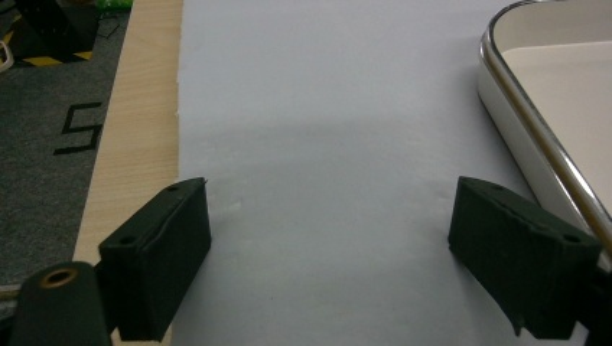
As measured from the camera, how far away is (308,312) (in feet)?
0.312

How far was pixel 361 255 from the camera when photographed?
0.341 ft

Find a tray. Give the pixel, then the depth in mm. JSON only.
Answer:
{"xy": [539, 136], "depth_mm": 98}

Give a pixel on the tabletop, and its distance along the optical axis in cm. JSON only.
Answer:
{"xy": [325, 108], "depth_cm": 13.7}

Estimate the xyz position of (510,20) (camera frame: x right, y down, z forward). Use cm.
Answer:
(8.5, -6.4, 13.0)

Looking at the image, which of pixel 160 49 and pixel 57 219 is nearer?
pixel 160 49

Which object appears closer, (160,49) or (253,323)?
(253,323)

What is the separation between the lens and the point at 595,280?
0.198 ft

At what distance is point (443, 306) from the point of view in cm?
9.5

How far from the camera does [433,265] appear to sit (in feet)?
0.334

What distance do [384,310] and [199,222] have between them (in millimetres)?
61

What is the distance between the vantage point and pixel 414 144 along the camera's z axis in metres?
0.127

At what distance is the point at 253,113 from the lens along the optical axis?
0.137 metres

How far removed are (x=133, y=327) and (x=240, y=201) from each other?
0.057 metres

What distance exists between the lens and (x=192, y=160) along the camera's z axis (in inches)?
4.90

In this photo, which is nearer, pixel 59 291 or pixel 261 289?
pixel 59 291

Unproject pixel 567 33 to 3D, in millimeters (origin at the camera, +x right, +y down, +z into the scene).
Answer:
(118, -63, 140)

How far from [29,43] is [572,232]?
55.64 inches
